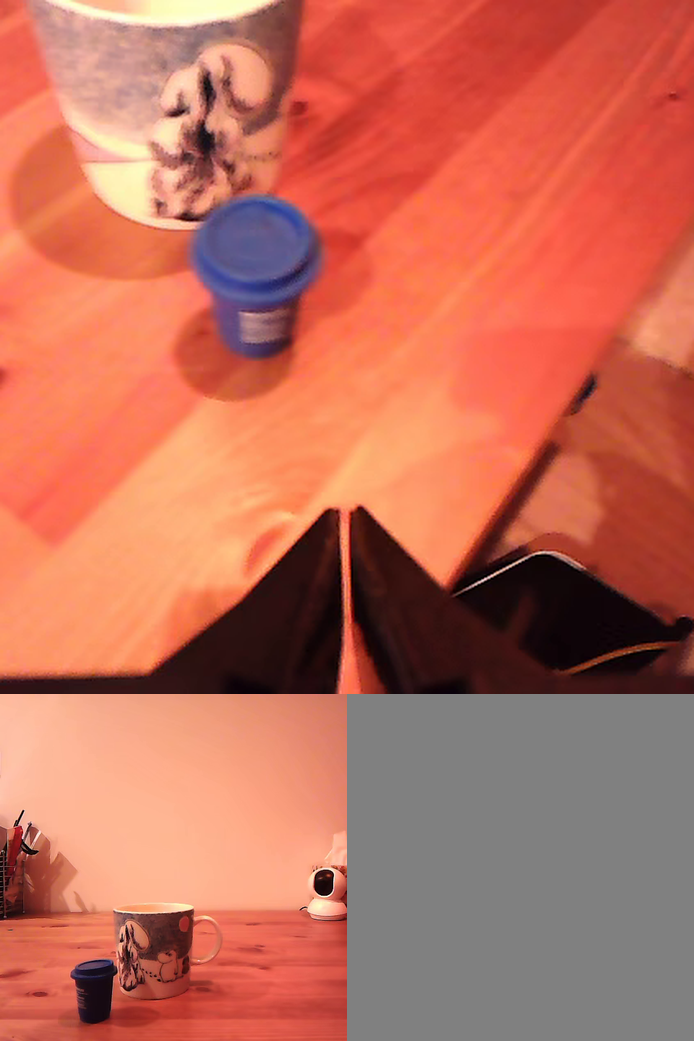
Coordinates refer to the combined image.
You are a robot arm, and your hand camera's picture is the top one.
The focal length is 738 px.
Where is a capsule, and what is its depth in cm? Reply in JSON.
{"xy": [256, 292], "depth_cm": 19.7}
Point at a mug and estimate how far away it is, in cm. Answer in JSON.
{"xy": [169, 90], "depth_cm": 20.4}
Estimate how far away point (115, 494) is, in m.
0.203
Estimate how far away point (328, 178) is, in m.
0.275
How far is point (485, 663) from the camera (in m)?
0.078
